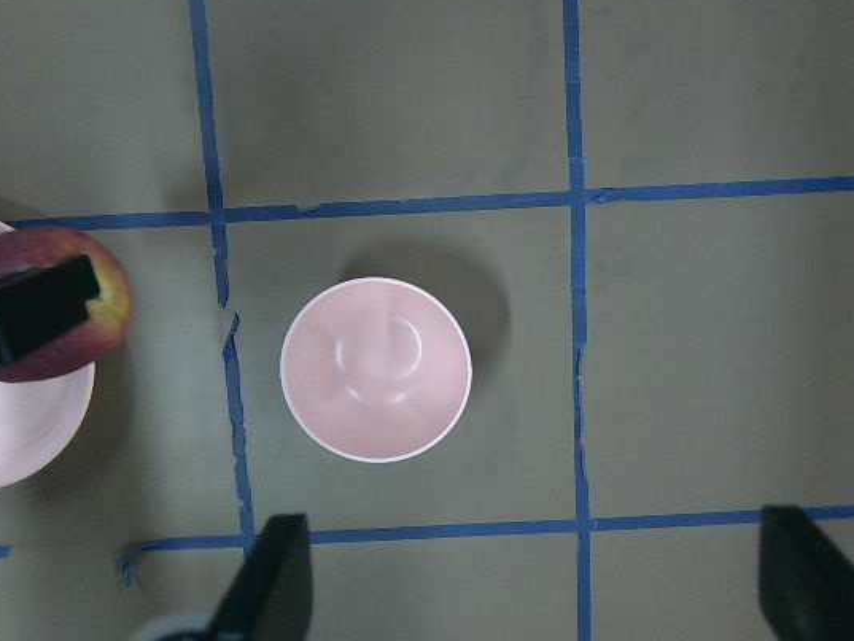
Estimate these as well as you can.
Straight-line range from the fingertips to the bowl seen at [374, 372]: 362 mm.
Counting only the direction the gripper points, the apple seen at [104, 312] is ahead of the jaw tips by 273 mm.
The off-center distance of the apple seen at [104, 312] from the gripper centerline is 230 mm left.
